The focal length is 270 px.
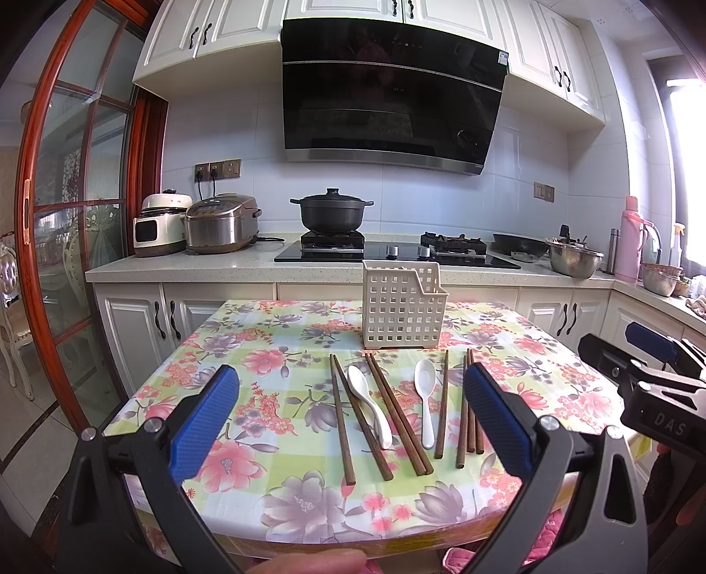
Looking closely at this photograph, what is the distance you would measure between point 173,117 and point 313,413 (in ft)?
5.216

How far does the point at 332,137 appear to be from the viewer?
1.004 meters

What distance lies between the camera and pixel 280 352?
18.23 inches

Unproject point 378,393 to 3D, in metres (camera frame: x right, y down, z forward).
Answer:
(0.038, 0.144, 0.365)

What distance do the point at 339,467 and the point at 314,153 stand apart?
112.9cm

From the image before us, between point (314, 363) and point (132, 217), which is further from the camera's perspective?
point (132, 217)

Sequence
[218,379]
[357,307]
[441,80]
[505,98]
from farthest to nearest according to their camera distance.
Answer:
[505,98]
[441,80]
[357,307]
[218,379]

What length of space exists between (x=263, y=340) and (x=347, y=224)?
53.9 centimetres

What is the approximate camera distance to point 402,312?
0.465m

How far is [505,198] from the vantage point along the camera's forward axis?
124.1 centimetres

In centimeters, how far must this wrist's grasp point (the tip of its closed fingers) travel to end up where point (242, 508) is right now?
19.8

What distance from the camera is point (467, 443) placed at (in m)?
0.258

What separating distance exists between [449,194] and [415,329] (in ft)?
3.282

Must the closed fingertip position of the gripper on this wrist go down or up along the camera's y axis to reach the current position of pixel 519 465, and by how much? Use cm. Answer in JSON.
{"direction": "down", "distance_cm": 1.8}

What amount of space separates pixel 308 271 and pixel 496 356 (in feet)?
1.583

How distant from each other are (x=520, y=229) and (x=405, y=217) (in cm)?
68.7

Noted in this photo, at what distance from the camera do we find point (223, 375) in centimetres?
9.8

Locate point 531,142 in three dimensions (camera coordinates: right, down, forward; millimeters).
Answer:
(1032, -849, 1142)

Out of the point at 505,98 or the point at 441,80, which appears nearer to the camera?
the point at 441,80

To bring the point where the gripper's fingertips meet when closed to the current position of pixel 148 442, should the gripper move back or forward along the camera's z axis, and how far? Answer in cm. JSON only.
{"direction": "back", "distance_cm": 7.6}

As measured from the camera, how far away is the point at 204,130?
3.487ft

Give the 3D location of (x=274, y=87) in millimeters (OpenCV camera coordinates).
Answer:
(-380, -993, 1022)

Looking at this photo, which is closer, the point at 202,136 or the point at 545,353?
the point at 545,353

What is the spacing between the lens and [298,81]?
0.807 m

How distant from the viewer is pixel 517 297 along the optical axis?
0.771m

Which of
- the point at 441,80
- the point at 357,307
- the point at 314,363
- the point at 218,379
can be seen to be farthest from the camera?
the point at 441,80

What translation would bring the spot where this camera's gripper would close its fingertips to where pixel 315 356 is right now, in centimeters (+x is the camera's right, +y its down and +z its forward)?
(-6.3, 7.9, 32.5)
